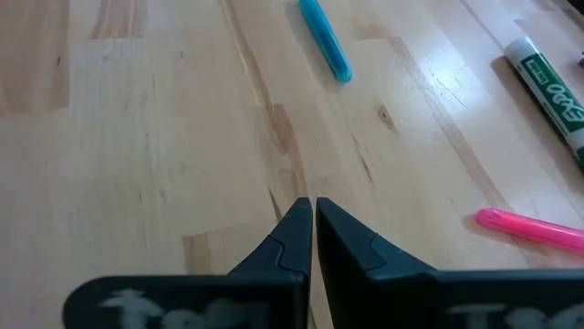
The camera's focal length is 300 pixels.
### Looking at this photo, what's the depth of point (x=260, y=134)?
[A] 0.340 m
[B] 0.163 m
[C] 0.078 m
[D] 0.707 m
B

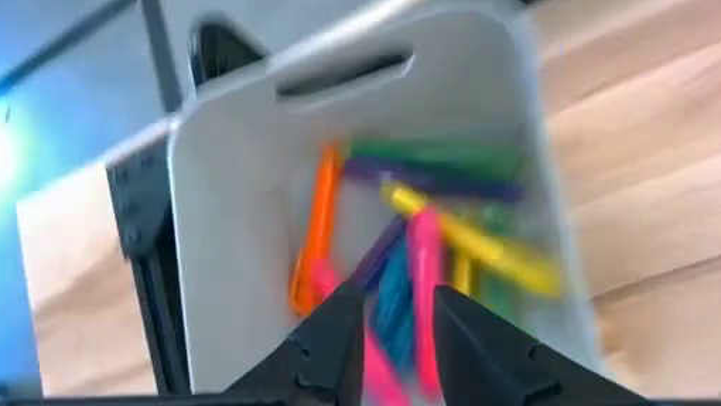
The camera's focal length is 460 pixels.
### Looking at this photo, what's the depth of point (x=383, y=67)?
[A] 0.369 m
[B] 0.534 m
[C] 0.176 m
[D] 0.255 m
C

